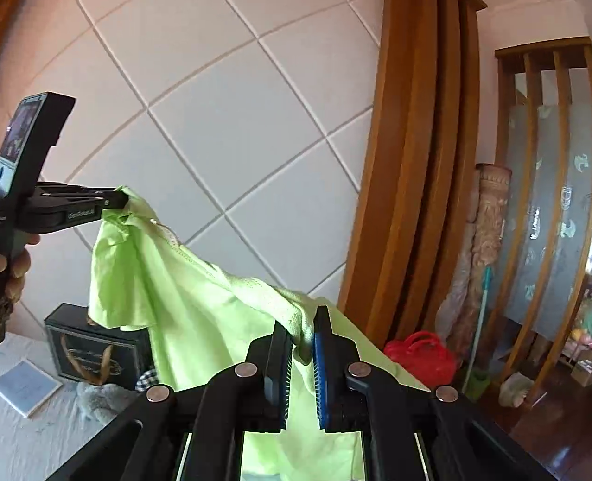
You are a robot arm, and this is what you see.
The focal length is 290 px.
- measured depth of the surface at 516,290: 118.9 centimetres.
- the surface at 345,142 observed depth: 89.8 centimetres.
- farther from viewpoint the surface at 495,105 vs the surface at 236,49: The surface at 495,105.
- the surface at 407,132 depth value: 80.4 centimetres.
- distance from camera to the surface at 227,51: 70.4 centimetres.
